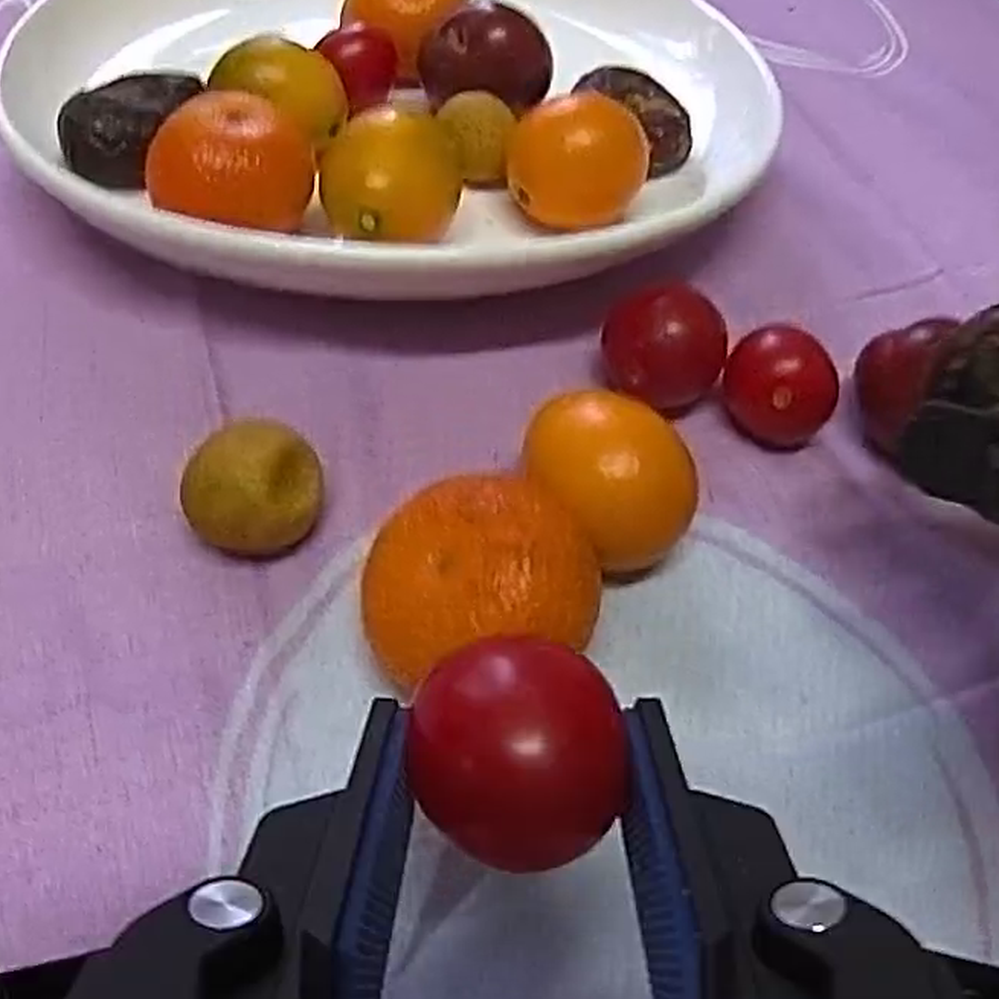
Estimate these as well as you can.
Q1. How long would a straight line from the kumquat @ (x=610, y=481) to the red cherry tomato @ (x=516, y=751) be?
a. 16.9 cm b. 4.4 cm c. 8.6 cm d. 33.1 cm
A1. c. 8.6 cm

Q2. Depth estimate for the longan @ (x=252, y=487), please.
a. 17.7 cm b. 9.0 cm c. 34.9 cm d. 68.7 cm
A2. a. 17.7 cm

Q3. Tell me how wide the red cherry tomato @ (x=516, y=751) is.
a. 2.6 cm b. 5.0 cm
A3. a. 2.6 cm

Q4. the longan @ (x=252, y=487), width
A4. 3.0 cm

Q5. please estimate depth for the red cherry tomato @ (x=516, y=751)
a. 20.3 cm b. 10.5 cm
A5. b. 10.5 cm

Q6. Tell me the distance from the viewpoint to the white plate @ (x=680, y=28).
a. 145.9 cm b. 32.4 cm c. 88.4 cm d. 53.5 cm
A6. b. 32.4 cm

